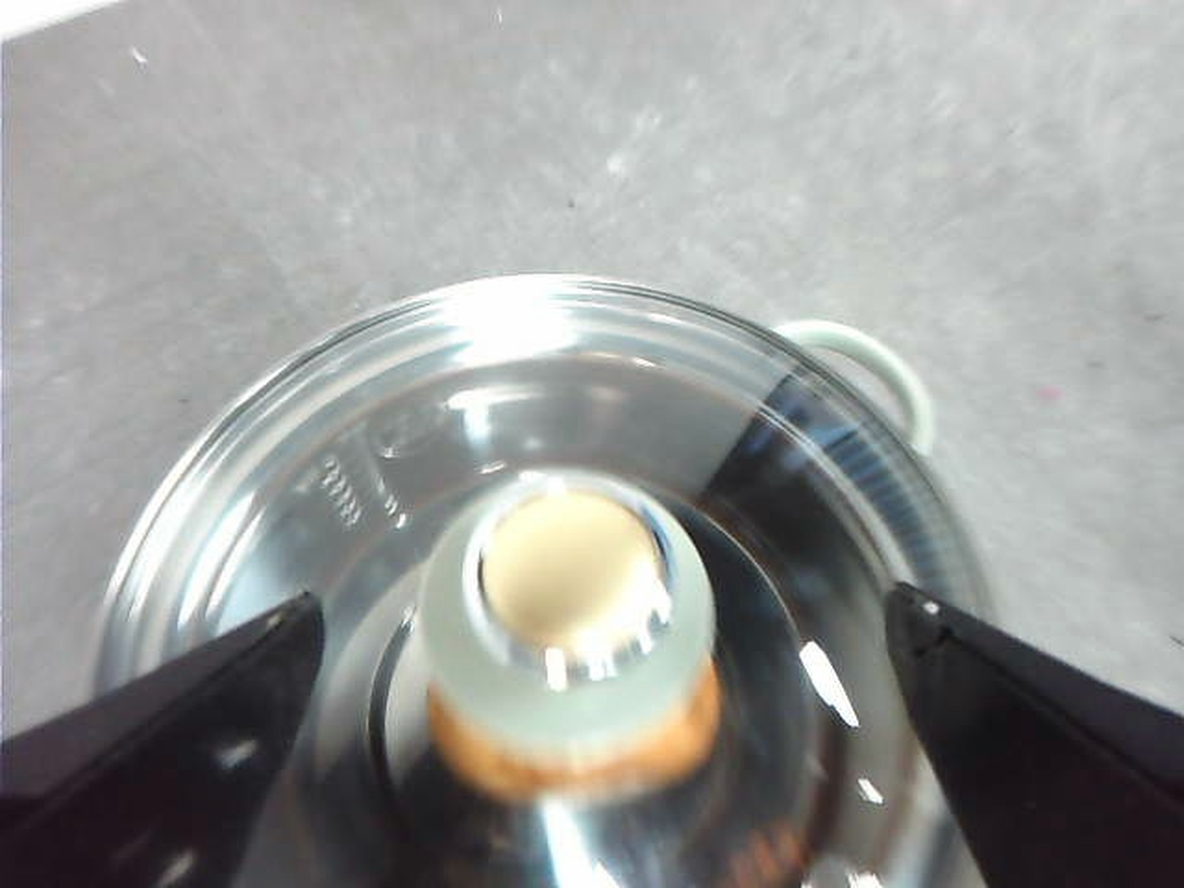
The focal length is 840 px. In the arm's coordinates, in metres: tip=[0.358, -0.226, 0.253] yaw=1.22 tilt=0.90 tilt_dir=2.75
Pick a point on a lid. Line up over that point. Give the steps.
Lid: pixel (330, 485)
Spot straight below the gripper: (593, 701)
Offset right in the image ≈ -0.087 m
Offset up in the image ≈ 0.089 m
Image right, in the arm's axes = (cos(yaw), sin(yaw)) = (cos(1.22), sin(1.22)) = (0.344, 0.939)
Image up, in the arm's axes = (-sin(yaw), cos(yaw)) = (-0.939, 0.344)
Move = offset right × image right + offset up × image up = -0.087 × (0.344, 0.939) + 0.089 × (-0.939, 0.344) = (-0.113, -0.051) m
Target = tip + move = (0.358, -0.226) + (-0.113, -0.051) = (0.245, -0.277) m
Length of the move = √((-0.113)² + (-0.051)²) = 0.124 m
Lined up to begin with (within 0.02 m)? 0.124 ≥ 0.02, so no
